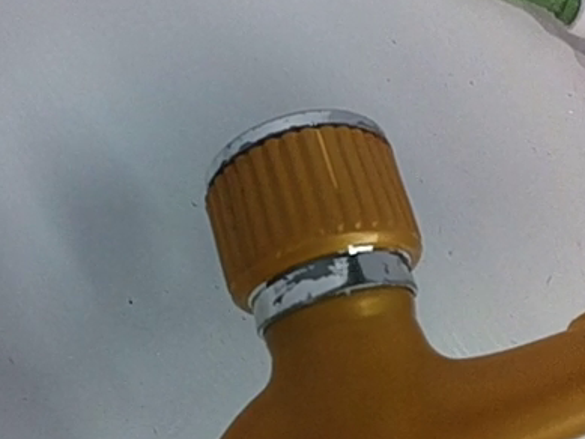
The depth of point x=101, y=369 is 20.6 centimeters.
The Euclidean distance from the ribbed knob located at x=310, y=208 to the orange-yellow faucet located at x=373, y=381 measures 2.7 centimeters.
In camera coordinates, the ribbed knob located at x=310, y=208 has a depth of 7.7 centimeters.
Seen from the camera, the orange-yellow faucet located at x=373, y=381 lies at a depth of 7.2 centimeters.
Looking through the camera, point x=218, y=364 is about 22.0 centimeters away.
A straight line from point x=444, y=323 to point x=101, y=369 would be 17.0 centimeters long.
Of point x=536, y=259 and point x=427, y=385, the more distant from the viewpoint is point x=536, y=259.
